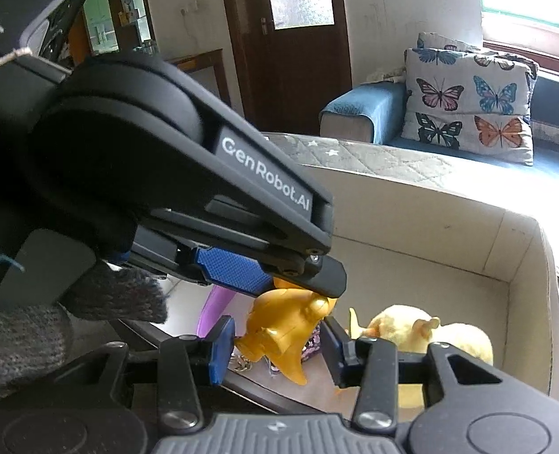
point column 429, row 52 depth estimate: 1225 mm
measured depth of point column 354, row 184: 261 mm
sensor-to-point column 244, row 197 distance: 81 mm
